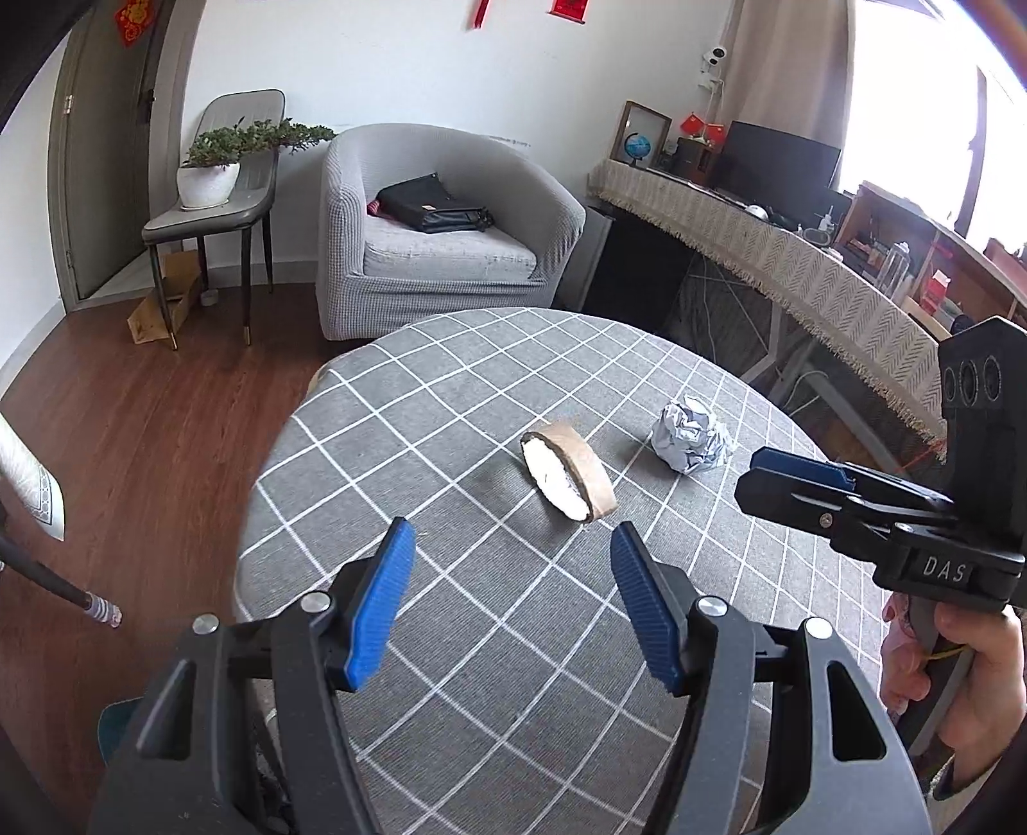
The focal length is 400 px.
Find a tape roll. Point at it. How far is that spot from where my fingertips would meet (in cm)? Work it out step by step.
Where the fingertips would meet: at (509, 528), depth ~ 13.1 cm
Tape roll: at (569, 469), depth ~ 18.5 cm
Forward = object depth - fingertip depth = 18.5 - 13.1 = 5.4 cm
Right of the fingertips ~ 2.8 cm
Down from the fingertips ~ -1.4 cm
Total distance = sqrt(forward**2 + right**2 + down**2) = sqrt(5.4**2 + 2.8**2 + (-1.4)**2) = 6.2 cm
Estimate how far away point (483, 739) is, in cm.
11.3
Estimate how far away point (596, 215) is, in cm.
136.8
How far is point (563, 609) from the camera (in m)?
0.163
